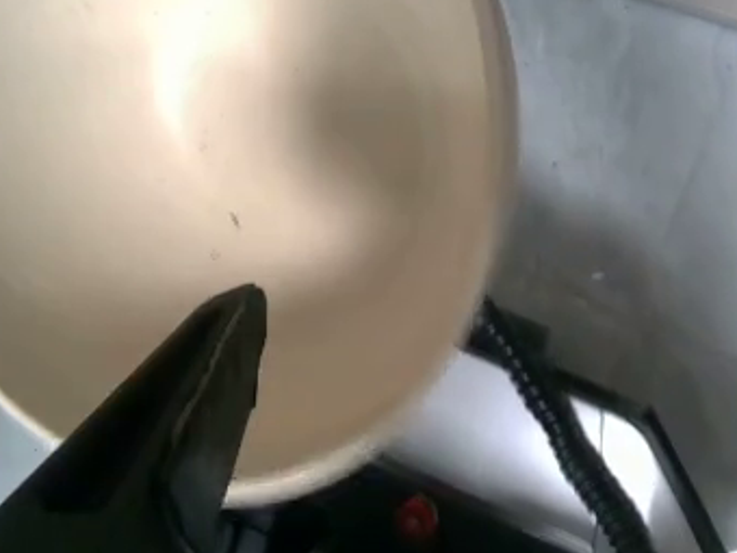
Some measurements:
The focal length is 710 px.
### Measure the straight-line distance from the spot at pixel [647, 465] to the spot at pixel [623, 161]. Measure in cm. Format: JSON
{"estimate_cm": 31.4}

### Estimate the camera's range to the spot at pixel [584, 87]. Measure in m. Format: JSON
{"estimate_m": 0.638}

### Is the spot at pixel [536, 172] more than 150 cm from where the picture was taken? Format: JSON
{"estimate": false}

